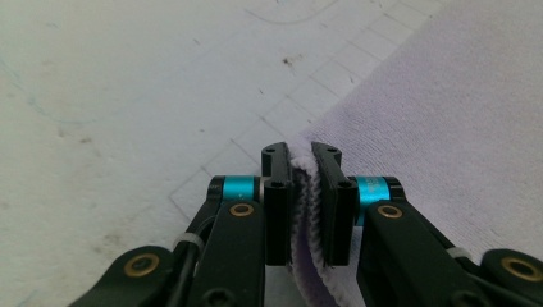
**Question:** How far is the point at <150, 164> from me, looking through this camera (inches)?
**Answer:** Roughly 5.1 in

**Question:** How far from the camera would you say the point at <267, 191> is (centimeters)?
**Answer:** Roughly 7.7 cm

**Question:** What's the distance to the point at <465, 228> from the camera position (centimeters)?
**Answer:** Roughly 9.7 cm

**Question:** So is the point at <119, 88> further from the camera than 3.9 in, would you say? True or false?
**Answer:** True

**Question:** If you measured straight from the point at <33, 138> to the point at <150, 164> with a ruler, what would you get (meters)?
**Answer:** Roughly 0.062 m

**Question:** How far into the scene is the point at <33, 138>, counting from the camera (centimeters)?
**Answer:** Roughly 13.6 cm

